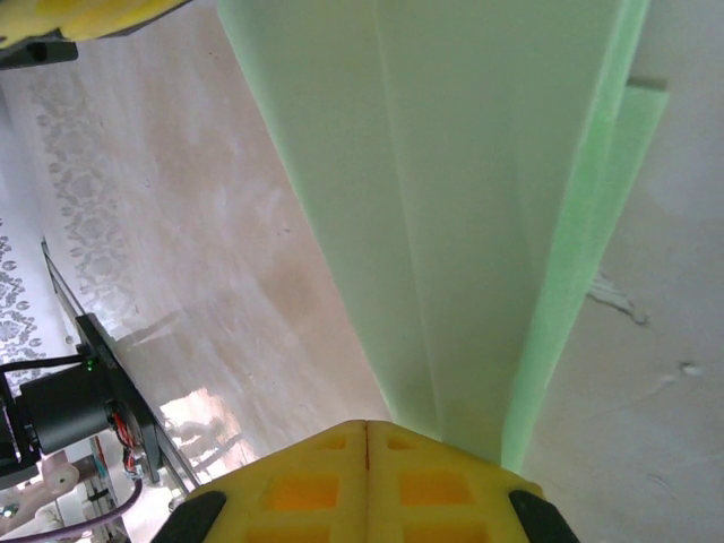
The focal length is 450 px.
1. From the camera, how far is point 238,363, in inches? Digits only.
6.4
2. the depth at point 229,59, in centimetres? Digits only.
11.0
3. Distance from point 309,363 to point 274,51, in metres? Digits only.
0.077
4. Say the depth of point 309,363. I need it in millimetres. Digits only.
121
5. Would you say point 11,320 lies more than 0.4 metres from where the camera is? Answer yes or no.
Yes
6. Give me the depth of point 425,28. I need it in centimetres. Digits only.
6.6
